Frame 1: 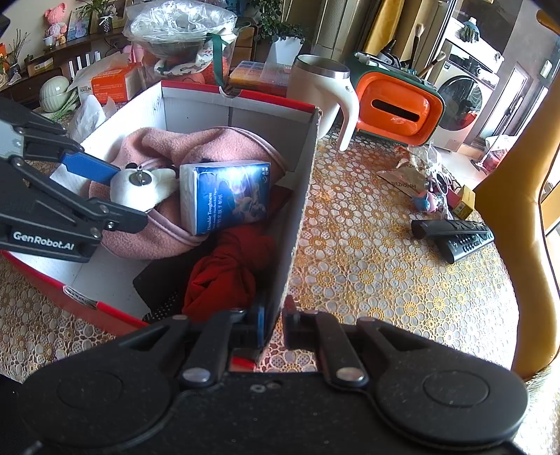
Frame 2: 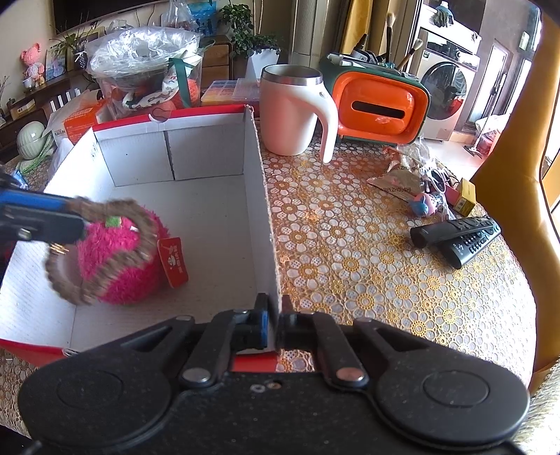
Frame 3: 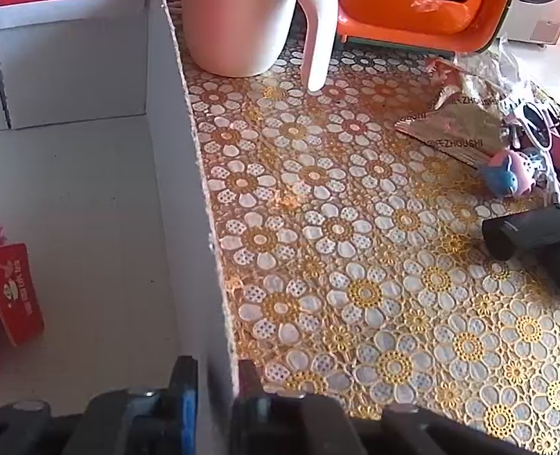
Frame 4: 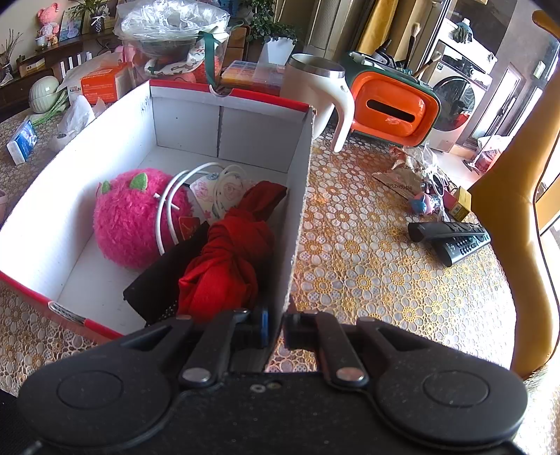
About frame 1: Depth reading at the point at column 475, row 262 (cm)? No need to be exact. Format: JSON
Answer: {"value_cm": 33}
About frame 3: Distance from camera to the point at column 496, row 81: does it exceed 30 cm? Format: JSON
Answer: {"value": true}
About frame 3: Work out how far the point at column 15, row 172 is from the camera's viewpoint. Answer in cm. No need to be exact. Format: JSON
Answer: {"value_cm": 30}
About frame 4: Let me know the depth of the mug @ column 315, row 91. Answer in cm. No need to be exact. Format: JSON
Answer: {"value_cm": 33}
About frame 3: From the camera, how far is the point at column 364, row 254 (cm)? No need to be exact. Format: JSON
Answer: {"value_cm": 31}
